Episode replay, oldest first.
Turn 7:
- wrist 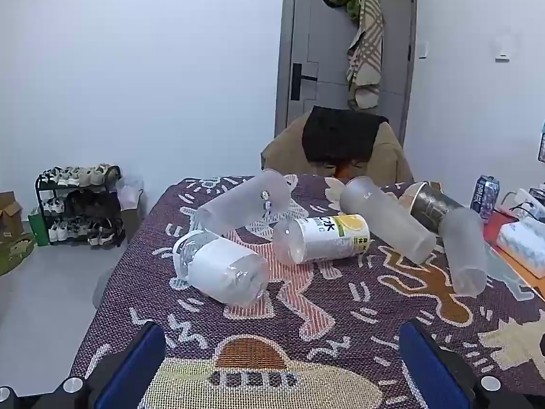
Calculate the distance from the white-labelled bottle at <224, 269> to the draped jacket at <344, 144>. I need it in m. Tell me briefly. ~0.91 m
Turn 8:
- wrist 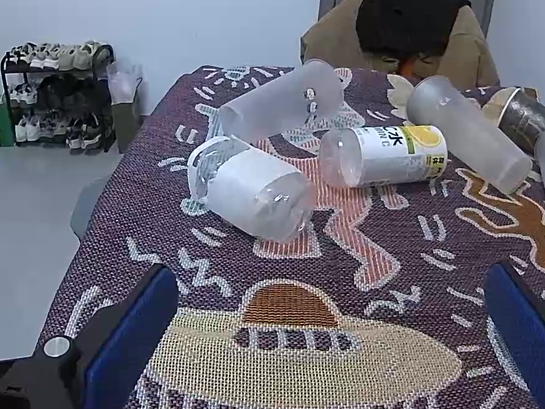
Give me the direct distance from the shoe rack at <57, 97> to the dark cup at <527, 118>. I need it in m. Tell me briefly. It's about 1.96 m.
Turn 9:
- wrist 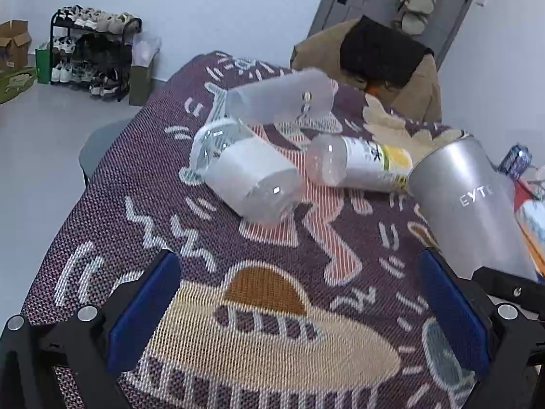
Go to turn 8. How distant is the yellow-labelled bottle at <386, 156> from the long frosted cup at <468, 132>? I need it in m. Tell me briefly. Best guess: 0.14 m.
